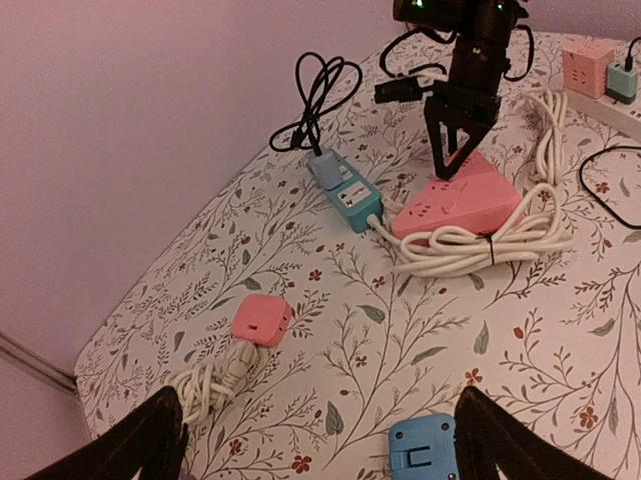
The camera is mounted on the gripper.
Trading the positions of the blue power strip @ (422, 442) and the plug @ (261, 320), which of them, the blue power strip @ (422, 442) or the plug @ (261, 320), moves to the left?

The blue power strip

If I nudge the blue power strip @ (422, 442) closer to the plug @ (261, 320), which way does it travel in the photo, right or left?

Left

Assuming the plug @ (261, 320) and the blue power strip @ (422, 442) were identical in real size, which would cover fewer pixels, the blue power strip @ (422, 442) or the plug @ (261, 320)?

The plug

